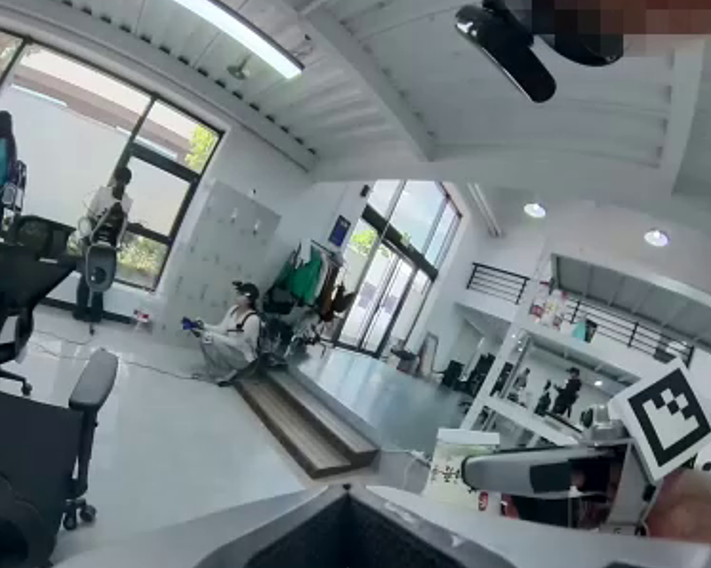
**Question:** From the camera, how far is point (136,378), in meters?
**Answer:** 1.839

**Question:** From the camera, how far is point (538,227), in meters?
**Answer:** 7.798

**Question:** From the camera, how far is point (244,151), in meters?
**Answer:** 3.500

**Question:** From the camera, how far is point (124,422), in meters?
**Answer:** 1.295

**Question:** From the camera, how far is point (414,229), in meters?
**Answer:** 6.965

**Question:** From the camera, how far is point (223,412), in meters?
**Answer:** 1.992

